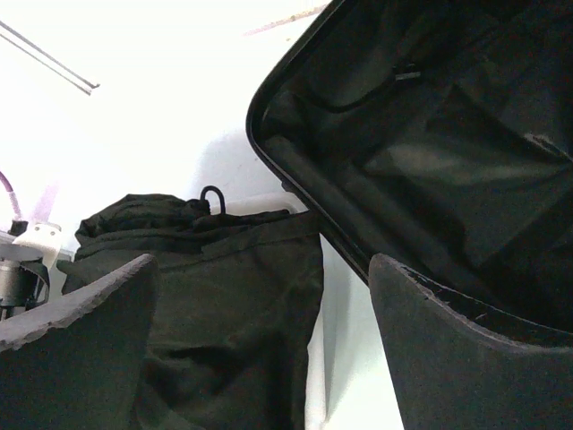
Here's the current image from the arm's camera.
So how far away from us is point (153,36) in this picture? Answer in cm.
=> 73.9 cm
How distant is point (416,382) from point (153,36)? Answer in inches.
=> 31.6 in
